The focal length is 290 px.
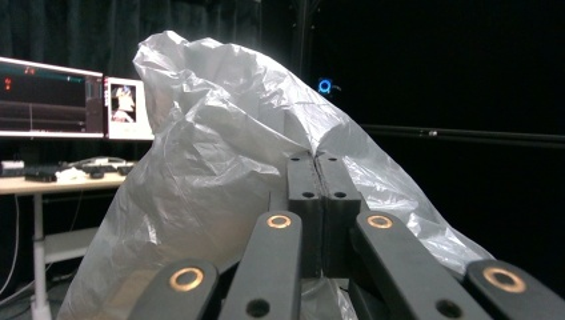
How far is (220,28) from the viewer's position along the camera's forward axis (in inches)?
87.96

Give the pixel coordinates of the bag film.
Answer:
(201,166)

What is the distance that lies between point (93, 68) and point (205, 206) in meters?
2.011

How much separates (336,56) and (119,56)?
134.4cm

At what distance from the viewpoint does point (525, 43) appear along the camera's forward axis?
34.84 inches

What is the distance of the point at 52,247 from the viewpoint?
4.847ft

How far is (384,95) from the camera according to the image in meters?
1.226

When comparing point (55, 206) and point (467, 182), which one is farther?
point (55, 206)

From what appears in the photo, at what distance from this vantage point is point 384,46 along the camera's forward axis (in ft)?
4.025

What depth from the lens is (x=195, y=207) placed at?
11.8 centimetres

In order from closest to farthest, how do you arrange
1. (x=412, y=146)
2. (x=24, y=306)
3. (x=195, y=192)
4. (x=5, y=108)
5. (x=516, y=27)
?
(x=195, y=192)
(x=516, y=27)
(x=412, y=146)
(x=5, y=108)
(x=24, y=306)

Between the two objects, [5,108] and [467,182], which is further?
[5,108]

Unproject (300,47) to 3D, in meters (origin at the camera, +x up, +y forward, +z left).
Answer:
(0.588, 1.501, -0.091)

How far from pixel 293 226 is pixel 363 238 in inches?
0.66

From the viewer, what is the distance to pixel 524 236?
89.3cm

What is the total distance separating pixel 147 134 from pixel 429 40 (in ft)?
5.075

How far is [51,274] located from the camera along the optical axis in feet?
5.635

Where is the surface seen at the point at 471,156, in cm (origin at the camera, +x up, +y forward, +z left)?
(1.3, 98.2, -64.3)
